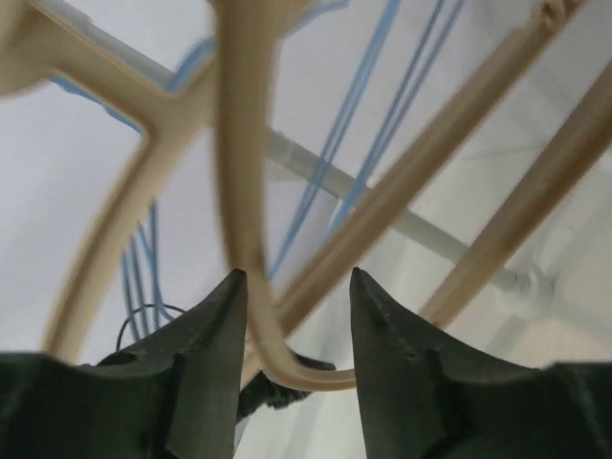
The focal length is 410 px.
Between pixel <122, 132> and pixel <364, 84>, the more distant from the lens is pixel <122, 132>.
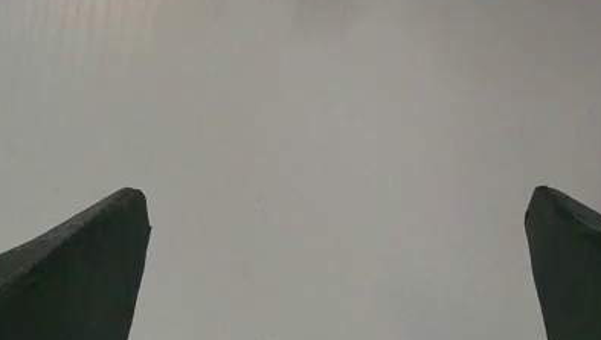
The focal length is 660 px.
Between pixel <562, 330> and pixel <412, 110>, the more distant from the lens is pixel <412, 110>.
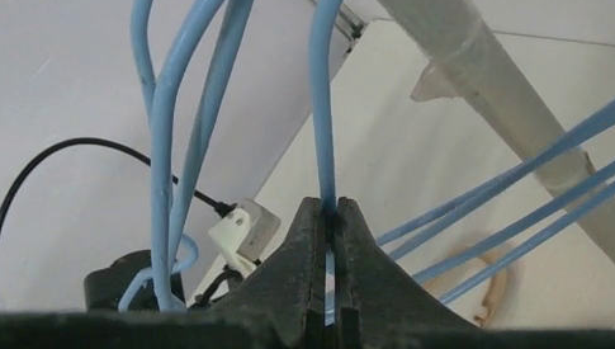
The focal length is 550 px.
Between pixel <249, 86> and pixel <506, 75>, the more distant from the lens is pixel <249, 86>.
